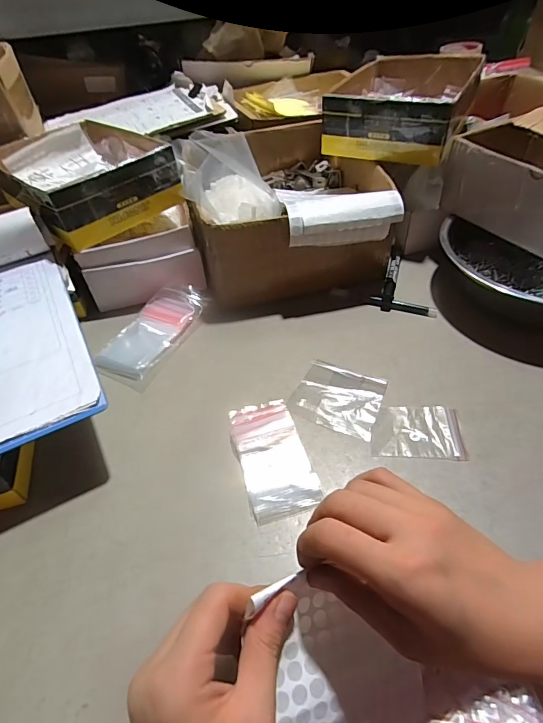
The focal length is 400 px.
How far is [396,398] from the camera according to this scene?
42.5cm

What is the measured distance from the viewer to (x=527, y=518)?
1.090ft

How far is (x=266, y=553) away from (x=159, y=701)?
0.141 m

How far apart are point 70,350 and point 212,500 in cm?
19.8

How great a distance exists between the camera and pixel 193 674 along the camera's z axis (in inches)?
7.81

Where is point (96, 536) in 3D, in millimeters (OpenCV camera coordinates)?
(-149, 149, 340)

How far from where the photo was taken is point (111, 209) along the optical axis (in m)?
0.503

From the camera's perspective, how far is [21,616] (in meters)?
0.303

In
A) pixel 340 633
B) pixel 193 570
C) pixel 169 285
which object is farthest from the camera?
pixel 169 285

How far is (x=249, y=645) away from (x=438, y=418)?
273mm

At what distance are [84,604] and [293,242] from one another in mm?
408

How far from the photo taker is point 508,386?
0.428m

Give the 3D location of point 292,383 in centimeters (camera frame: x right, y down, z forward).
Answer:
(2.4, 2.5, 44.9)

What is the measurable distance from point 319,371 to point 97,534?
10.73 inches

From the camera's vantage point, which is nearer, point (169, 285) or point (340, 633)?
point (340, 633)

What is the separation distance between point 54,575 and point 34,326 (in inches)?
9.40

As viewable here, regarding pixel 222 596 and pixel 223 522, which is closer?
pixel 222 596

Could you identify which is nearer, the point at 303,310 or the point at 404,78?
the point at 303,310

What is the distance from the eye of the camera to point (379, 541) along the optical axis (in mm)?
211

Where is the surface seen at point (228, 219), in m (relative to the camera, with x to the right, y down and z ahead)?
(-0.055, -0.185, 0.518)

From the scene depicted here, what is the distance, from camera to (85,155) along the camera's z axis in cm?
63.7

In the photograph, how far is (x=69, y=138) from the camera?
627 mm

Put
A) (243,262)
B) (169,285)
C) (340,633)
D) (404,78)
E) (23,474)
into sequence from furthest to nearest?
(404,78) → (169,285) → (243,262) → (23,474) → (340,633)
